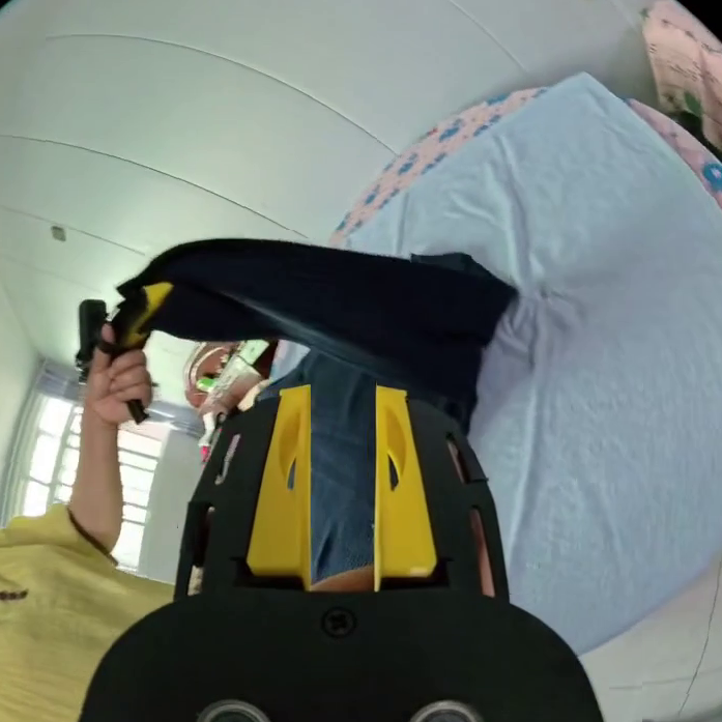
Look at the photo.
Input: I want the depth gap: how far behind the spot at pixel (472, 254) is the spot at pixel (290, 219) (millimetres)? Format: JSON
Output: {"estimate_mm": 842}
Input: Determine the distance from the spot at pixel (499, 166) to the spot at pixel (519, 196). [millimetres] Format: JSON
Output: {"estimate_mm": 134}
Input: Find the distance between the spot at pixel (105, 283) and the spot at pixel (302, 186). [millimetres] Format: JSON
Output: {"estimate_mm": 1770}
Input: Find the distance between the spot at pixel (496, 289) and the camera. [millimetres] Format: JSON
Output: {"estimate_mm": 364}
Input: From the camera's point of view, is the spot at pixel (302, 186) more than 690 millimeters away? Format: JSON
Output: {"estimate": true}
Input: Is the spot at pixel (519, 196) less than 800 millimeters out from the lens? Format: JSON
Output: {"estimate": true}
